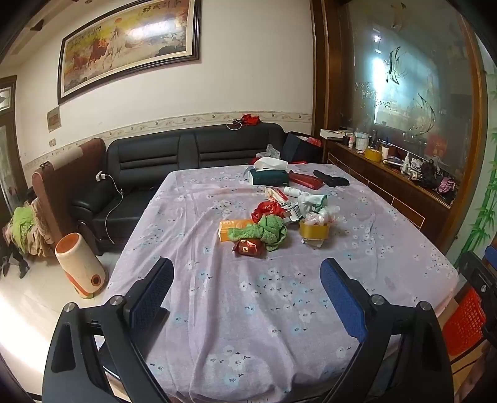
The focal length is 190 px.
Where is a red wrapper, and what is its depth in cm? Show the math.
Location: (248, 247)
Edge pixels: (234, 245), (264, 249)
Size in pixels = sqrt((264 - 234)**2 + (249 - 245)**2) = 30 px
True size ~ 6.7 cm
Distance from the camera = focal length * true size / size in pixels = 190 * 6.7 / 30 = 42.4 cm
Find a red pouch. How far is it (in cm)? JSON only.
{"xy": [306, 180], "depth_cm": 75.9}
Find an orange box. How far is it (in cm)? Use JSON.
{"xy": [231, 228], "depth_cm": 45.6}
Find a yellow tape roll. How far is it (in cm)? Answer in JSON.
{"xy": [314, 231], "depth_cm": 40.7}
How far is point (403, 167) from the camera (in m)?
0.68
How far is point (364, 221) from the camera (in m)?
0.52
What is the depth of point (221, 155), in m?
1.67
